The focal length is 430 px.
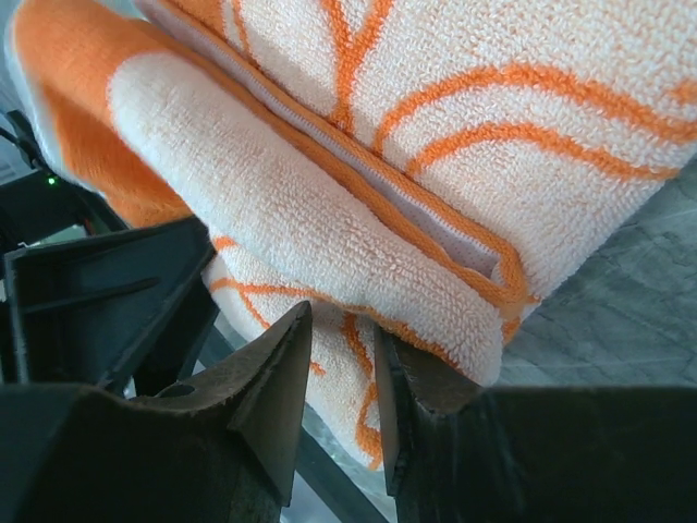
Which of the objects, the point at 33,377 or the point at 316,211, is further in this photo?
the point at 33,377

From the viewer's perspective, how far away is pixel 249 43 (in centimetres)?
12.6

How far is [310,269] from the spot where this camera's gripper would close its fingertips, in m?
0.042

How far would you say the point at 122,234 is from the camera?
17.6 cm

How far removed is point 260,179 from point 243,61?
1.74 inches

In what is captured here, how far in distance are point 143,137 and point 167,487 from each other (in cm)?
10.3

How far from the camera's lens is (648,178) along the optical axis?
0.081 metres

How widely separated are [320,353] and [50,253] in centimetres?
11.8

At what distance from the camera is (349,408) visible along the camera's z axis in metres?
0.147

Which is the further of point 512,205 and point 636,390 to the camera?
point 512,205

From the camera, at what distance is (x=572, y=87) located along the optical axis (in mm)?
80

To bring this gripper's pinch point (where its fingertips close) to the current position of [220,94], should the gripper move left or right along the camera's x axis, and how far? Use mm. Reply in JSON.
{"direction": "left", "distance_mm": 34}

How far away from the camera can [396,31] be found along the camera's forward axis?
0.316 feet

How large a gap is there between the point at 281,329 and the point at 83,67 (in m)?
0.098

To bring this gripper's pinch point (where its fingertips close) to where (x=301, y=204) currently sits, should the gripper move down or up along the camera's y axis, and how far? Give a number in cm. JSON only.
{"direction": "up", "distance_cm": 3.3}

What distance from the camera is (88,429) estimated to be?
33mm

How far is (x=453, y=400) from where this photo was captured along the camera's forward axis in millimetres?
70

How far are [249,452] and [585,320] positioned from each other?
9.5 cm

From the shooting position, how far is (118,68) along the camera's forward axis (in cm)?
12.1

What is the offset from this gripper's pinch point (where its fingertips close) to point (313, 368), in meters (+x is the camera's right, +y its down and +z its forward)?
(-0.010, 0.020, 0.002)

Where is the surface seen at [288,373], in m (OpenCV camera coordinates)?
(-0.016, 0.027, 0.101)

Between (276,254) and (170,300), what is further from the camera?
(170,300)

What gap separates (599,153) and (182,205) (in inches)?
5.97

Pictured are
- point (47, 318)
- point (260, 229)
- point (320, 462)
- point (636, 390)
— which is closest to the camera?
point (636, 390)

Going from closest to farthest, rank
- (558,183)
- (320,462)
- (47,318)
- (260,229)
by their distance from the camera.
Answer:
(558,183), (260,229), (47,318), (320,462)

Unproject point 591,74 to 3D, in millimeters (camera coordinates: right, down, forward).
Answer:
(43, -34, 77)

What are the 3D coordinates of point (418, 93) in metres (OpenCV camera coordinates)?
(0.015, -0.039, 0.101)
